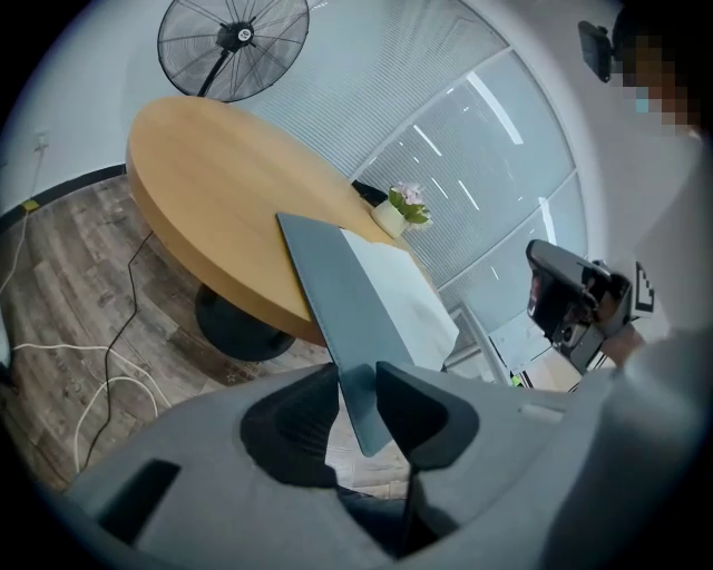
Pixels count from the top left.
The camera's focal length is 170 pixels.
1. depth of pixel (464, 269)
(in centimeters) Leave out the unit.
125.1
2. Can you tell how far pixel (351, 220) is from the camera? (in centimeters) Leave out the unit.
32.3
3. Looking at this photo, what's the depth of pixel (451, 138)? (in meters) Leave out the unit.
0.744
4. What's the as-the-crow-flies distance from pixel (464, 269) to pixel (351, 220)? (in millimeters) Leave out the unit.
1293
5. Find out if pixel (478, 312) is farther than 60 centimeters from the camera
Yep
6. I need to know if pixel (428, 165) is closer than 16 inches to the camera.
Nope
